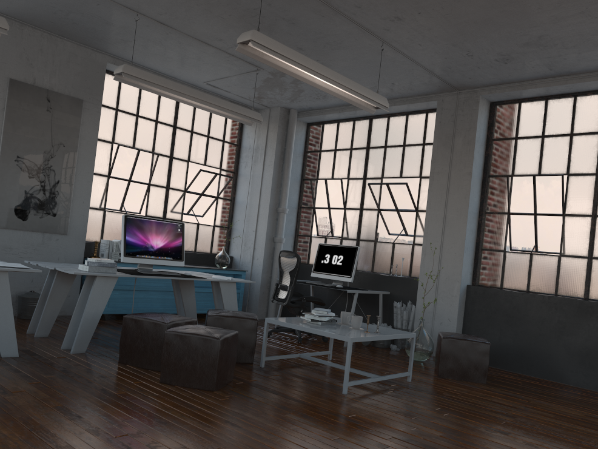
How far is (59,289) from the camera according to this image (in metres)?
5.23

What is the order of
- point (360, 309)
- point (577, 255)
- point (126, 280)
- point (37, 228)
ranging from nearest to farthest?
point (577, 255) < point (37, 228) < point (126, 280) < point (360, 309)

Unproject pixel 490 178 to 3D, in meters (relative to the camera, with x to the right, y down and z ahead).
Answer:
(2.34, -0.57, 6.59)

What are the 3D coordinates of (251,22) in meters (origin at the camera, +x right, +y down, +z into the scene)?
(-0.47, -1.98, 5.35)

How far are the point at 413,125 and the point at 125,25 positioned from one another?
386cm

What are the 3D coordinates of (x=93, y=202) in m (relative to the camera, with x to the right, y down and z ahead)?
(-2.68, -0.28, 7.06)

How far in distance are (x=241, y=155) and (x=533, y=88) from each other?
450 cm

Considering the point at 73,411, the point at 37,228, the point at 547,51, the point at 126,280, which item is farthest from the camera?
the point at 126,280

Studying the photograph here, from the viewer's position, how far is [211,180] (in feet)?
26.8

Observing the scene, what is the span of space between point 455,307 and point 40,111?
5330 millimetres

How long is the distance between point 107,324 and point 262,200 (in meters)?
3.08

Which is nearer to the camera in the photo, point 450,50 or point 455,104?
point 450,50

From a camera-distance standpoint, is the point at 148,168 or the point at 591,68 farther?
the point at 148,168

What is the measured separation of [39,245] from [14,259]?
31 cm

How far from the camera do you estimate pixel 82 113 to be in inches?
259

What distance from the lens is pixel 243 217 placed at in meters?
8.57

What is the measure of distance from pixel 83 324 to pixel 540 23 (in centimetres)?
472

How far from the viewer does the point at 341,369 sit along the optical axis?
200 inches

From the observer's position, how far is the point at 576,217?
19.2 ft

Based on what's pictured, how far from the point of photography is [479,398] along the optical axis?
4.49 m

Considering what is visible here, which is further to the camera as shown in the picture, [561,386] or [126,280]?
[126,280]

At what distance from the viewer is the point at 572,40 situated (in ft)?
16.3

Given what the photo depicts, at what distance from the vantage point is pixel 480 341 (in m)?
5.19
